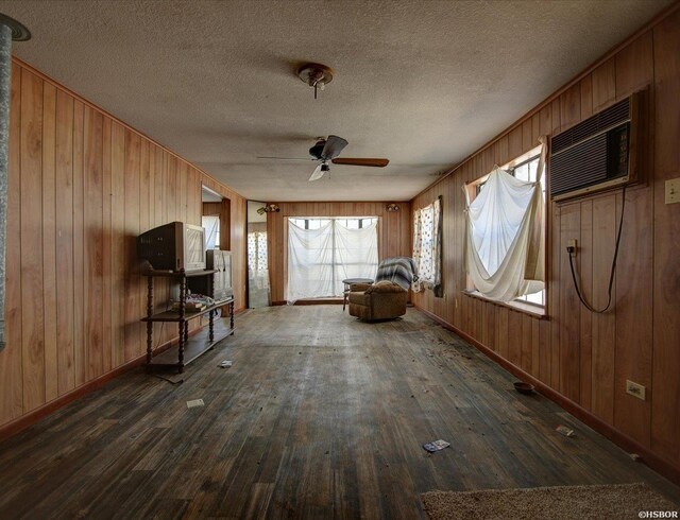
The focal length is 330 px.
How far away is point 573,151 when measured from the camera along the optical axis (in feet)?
7.14

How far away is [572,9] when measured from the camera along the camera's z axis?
5.23 ft

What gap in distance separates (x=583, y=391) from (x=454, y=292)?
8.15 ft

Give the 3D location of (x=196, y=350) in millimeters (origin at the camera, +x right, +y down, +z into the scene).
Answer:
(-1526, 963, 3531)

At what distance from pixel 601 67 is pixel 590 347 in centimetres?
173

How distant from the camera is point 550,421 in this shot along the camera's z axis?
7.10 ft

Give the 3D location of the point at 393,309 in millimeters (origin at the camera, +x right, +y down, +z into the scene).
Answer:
(881, 811, 5469)

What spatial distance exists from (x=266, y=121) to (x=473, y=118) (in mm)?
1796

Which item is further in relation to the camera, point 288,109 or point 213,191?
point 213,191

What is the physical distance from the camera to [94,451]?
6.05 feet

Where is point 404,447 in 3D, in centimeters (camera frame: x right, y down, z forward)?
(36, 106, 188)

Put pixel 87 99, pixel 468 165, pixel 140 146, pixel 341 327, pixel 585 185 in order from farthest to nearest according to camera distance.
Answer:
1. pixel 341 327
2. pixel 468 165
3. pixel 140 146
4. pixel 87 99
5. pixel 585 185

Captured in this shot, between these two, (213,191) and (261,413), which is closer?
(261,413)

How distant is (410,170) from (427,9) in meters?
3.13

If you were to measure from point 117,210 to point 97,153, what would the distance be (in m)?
0.49

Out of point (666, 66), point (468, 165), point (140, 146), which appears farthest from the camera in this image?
point (468, 165)

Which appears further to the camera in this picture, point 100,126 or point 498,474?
point 100,126

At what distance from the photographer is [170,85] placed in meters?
2.30

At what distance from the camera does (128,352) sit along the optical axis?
311 centimetres

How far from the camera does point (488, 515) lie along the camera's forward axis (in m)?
1.38

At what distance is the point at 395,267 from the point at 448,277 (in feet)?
4.27

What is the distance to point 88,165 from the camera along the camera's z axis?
2623mm

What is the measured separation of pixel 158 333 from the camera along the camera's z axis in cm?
359
